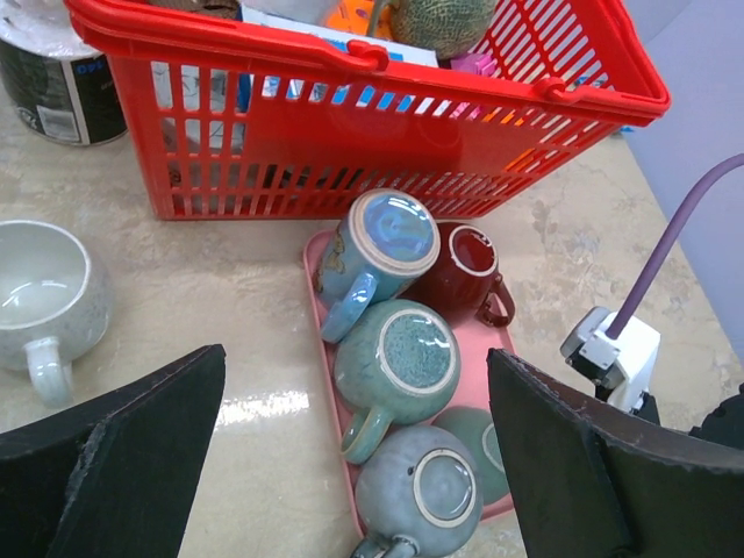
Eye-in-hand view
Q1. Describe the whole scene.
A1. Several upside-down mugs in blue, green, grey-blue and dark red sit on a pink tray on a pale, mottled surface, with a whitish mug standing upright to the left. Behind them are a red plastic basket full of assorted items and a dark can with a white lid. Two dark gripper fingers reach in from the bottom of the view, and a purple cable runs to a white connector on the right.

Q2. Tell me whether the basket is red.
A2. Yes, it's red.

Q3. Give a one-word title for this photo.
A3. Mugs

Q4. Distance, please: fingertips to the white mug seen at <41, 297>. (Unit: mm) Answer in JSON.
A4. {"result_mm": 333}

